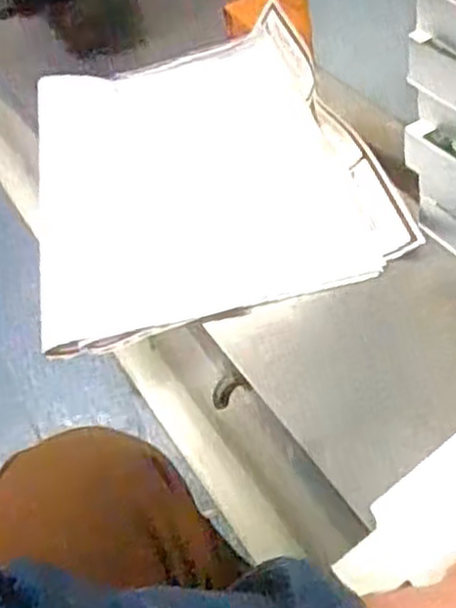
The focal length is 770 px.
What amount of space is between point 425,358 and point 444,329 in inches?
1.45

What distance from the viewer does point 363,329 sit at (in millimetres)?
682

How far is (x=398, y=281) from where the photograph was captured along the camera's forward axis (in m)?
0.711

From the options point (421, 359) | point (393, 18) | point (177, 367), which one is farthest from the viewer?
point (177, 367)

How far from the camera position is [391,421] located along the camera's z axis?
617 millimetres

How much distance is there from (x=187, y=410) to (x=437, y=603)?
791mm

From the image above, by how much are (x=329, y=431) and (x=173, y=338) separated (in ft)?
1.714

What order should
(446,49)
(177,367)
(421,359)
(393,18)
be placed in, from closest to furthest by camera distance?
(446,49) < (421,359) < (393,18) < (177,367)

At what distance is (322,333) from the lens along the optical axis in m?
0.687

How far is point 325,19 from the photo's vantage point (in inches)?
32.43

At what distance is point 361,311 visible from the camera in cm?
69.5

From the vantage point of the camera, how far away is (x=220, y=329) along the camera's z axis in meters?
0.707

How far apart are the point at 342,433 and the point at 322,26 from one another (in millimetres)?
459

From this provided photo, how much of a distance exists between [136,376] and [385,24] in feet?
2.009

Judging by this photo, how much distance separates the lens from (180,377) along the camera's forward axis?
1.152 m

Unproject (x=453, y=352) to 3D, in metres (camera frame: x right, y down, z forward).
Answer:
(0.194, 0.043, 0.652)

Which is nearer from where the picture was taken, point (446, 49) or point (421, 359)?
point (446, 49)

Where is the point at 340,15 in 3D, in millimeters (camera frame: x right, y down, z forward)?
(122, -314, 820)

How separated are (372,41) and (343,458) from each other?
47.4cm

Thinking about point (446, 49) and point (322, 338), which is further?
point (322, 338)

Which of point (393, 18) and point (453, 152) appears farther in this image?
point (393, 18)

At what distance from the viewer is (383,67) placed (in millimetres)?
851

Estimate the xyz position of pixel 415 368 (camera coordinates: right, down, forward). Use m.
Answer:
(0.159, 0.055, 0.647)
